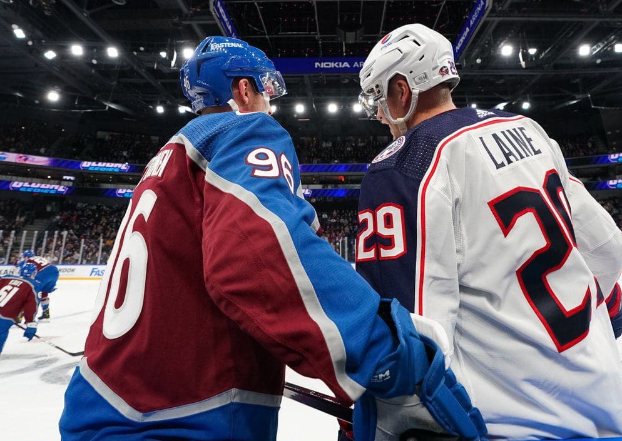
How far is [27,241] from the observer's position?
17.9 m

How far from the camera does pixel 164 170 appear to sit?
866 mm

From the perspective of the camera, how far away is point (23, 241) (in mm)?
14499

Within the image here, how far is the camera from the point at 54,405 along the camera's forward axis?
277 centimetres

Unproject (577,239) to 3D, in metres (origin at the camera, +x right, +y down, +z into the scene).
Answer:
(0.90, 0.06, 1.17)

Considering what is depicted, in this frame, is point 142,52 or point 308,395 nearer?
point 308,395

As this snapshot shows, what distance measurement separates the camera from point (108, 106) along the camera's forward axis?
1922 centimetres

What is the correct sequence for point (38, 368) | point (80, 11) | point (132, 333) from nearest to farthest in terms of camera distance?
point (132, 333) → point (38, 368) → point (80, 11)

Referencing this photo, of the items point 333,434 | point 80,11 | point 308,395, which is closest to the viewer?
point 308,395

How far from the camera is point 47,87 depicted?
18534 mm

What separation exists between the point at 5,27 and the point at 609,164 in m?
28.0

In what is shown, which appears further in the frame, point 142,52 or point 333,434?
point 142,52

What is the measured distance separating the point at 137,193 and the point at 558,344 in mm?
1097

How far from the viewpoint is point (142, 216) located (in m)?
0.86

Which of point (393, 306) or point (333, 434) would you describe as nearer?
point (393, 306)

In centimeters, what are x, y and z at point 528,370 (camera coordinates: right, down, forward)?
(51, 35, 81)

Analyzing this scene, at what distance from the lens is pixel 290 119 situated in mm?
22675

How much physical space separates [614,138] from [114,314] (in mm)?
27367

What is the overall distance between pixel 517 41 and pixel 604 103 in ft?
40.4

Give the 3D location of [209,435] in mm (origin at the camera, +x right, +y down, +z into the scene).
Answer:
(-210, 447, 750)

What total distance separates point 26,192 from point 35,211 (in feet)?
3.75

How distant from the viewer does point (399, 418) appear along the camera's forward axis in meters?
0.57

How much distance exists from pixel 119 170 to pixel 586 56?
927 inches
